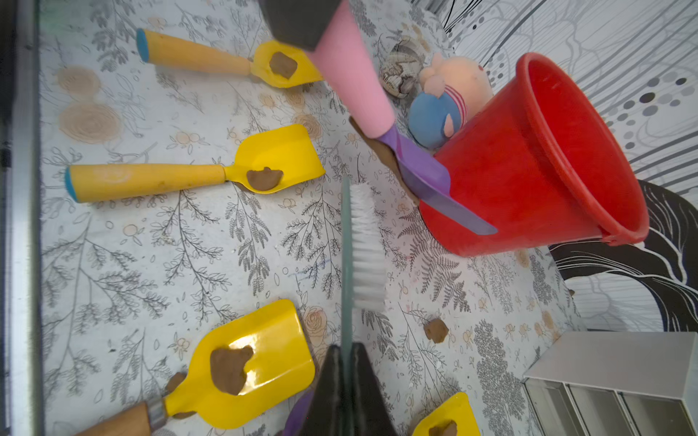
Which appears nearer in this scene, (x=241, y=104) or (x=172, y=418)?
(x=172, y=418)

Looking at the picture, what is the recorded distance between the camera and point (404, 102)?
0.439 m

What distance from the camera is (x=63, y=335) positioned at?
16.3 centimetres

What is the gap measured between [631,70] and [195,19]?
687mm

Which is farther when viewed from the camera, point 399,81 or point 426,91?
point 399,81

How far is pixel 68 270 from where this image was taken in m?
0.174

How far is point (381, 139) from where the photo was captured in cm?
12.5

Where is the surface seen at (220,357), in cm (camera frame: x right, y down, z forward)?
(-9.7, 10.2, 19.0)

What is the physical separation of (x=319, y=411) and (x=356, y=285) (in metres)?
0.049

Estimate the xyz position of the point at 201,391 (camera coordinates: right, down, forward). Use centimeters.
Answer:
(-10.7, 11.9, 18.0)

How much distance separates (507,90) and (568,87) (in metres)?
0.133

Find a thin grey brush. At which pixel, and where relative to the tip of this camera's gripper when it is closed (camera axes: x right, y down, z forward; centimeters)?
(366, 241), offset (1.0, -4.0, 2.6)

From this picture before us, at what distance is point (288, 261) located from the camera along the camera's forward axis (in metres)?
0.250

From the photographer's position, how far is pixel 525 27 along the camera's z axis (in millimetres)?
530

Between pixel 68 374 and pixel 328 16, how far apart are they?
247mm

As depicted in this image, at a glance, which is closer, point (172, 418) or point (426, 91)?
point (172, 418)

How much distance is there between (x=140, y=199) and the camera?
208mm

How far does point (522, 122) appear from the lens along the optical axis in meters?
0.221
